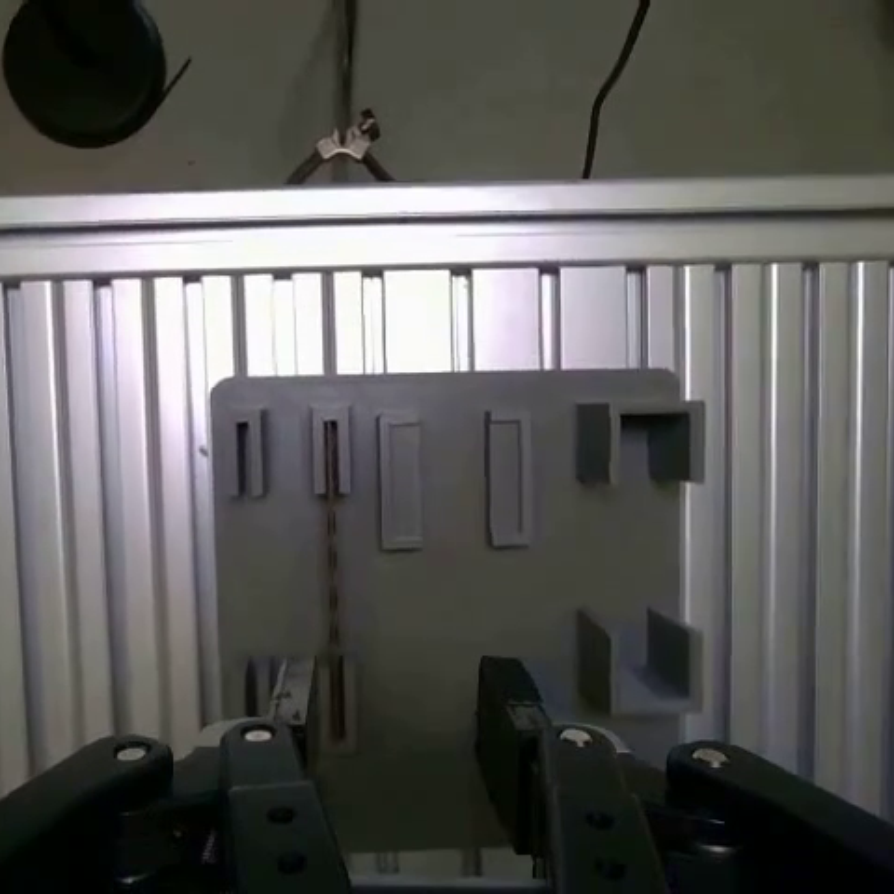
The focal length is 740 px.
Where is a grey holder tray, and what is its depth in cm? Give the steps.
Pixel: (509, 501)
Endpoints: (456, 375), (467, 846)
Size in the image = sqrt((467 - 456)^2 + (846 - 375)^2) = 471 px
Real size: about 21.5 cm
Distance = focal length * real size / size in the image = 740 * 21.5 / 471 = 33.8 cm
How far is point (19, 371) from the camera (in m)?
0.326
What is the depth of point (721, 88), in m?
1.100
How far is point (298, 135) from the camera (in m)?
1.099
